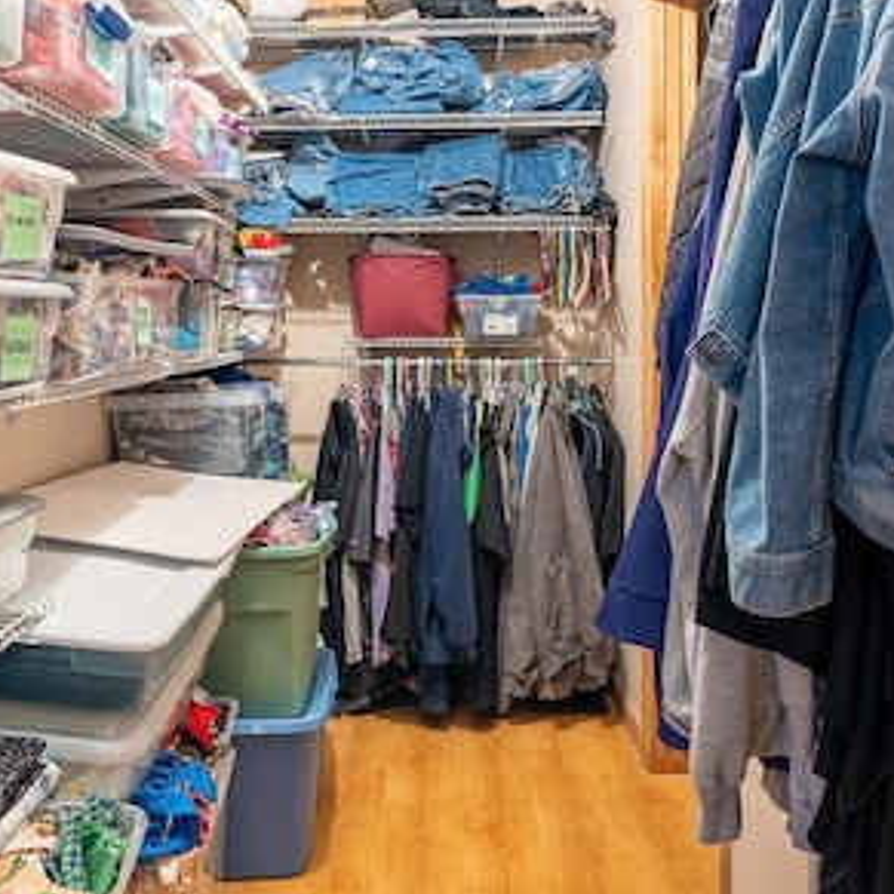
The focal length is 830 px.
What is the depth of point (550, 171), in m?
2.715
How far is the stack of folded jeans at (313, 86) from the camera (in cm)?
272.9
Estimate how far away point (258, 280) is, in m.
2.553
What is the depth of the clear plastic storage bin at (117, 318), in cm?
129.8
